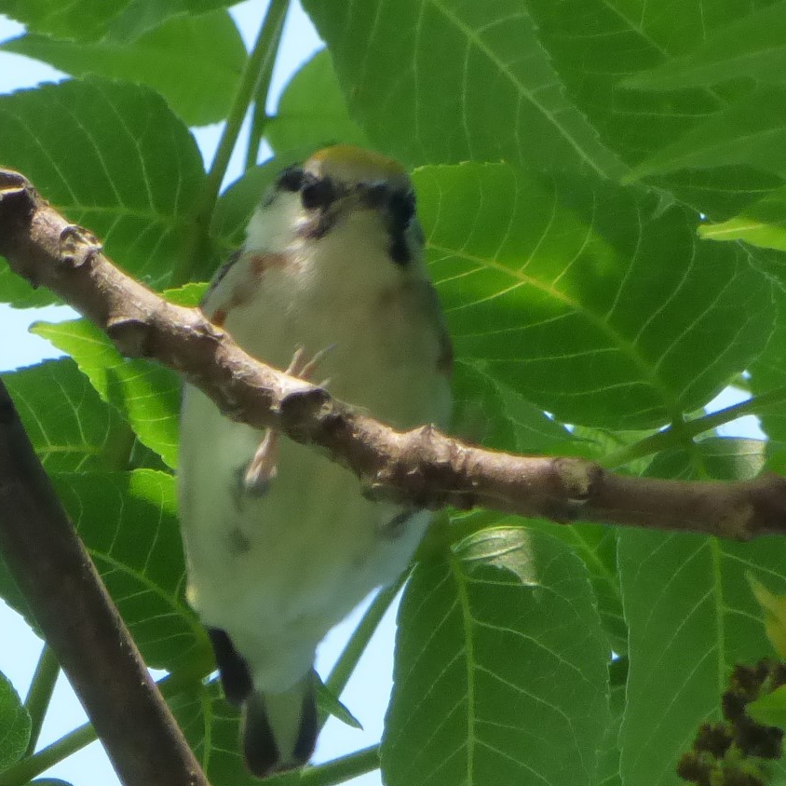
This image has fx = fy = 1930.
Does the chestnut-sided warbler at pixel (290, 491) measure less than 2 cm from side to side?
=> No.
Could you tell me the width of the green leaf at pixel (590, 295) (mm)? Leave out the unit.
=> 36
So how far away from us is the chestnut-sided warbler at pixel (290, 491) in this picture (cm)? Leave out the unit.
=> 31.5
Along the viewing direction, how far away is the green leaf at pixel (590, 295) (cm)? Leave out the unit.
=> 29.2
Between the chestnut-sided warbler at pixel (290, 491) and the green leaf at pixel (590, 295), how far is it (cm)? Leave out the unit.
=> 6.0
